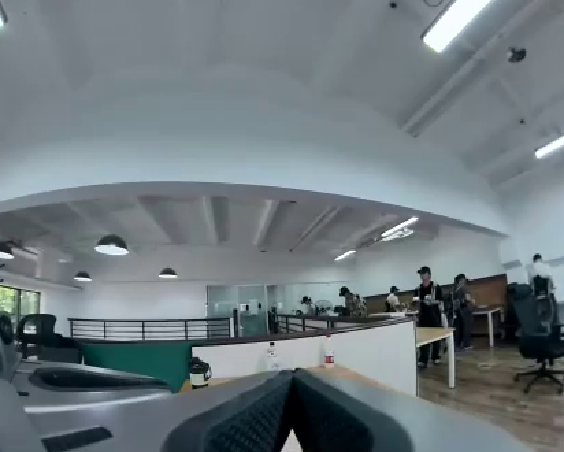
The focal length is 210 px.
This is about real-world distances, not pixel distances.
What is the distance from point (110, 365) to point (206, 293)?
527.4 centimetres

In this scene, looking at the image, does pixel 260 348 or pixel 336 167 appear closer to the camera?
pixel 260 348

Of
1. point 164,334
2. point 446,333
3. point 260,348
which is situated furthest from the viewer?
point 164,334

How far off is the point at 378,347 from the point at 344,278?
4853mm

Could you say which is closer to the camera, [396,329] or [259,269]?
[396,329]

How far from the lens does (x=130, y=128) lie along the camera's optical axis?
162.8 centimetres

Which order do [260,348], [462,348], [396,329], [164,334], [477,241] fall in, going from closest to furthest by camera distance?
[260,348] < [396,329] < [462,348] < [477,241] < [164,334]

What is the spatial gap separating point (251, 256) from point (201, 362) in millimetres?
5652

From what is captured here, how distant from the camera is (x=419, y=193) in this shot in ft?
7.160

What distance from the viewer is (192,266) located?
230.73 inches

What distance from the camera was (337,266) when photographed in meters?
6.076

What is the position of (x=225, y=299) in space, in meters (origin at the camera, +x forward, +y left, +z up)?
(5.841, 1.740, -2.155)

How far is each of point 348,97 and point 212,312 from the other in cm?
597.3

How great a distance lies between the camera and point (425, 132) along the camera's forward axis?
8.478ft

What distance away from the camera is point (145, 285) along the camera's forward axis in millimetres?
5450

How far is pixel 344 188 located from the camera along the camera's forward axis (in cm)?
187.1

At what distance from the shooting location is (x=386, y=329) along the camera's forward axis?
135.3 centimetres

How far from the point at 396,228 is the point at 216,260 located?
501.8cm

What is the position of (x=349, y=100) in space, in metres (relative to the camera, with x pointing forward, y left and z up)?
(2.454, -0.825, 1.618)

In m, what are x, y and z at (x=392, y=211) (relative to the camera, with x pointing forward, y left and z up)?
(2.094, -1.180, 0.189)

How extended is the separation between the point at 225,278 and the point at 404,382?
17.893 feet

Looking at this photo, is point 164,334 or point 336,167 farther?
point 164,334

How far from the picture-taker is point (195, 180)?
154.2cm
